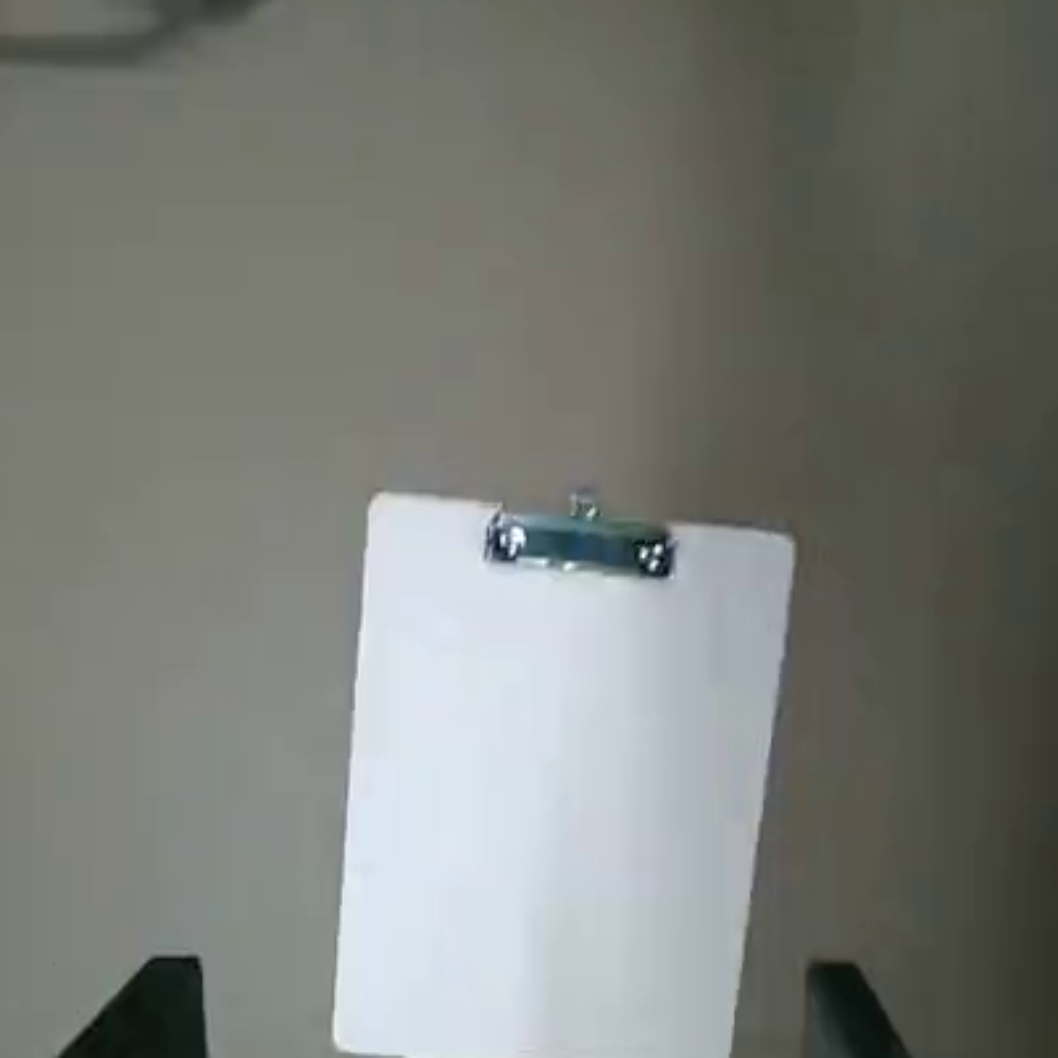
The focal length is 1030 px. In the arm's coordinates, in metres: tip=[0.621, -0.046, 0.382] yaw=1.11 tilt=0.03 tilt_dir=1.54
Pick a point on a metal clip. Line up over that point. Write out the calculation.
Metal clip: pixel (564, 540)
Where the gripper would land: (539, 660)
Offset right in the image ≈ 0.014 m
Offset up in the image ≈ 0.063 m
Image right, in the arm's axes = (cos(yaw), sin(yaw)) = (cos(1.11), sin(1.11)) = (0.445, 0.896)
Image up, in the arm's axes = (-sin(yaw), cos(yaw)) = (-0.896, 0.445)
Move = offset right * image right + offset up * image up = 0.014 * (0.445, 0.896) + 0.063 * (-0.896, 0.445) = (-0.050, 0.041) m
Target = tip + move = (0.621, -0.046) + (-0.050, 0.041) = (0.571, -0.005) m
Distance to move = sqrt((-0.050)^2 + 0.041^2) = 0.065 m
Lined up to begin with (within 0.02 m)? 0.065 >= 0.02, so no
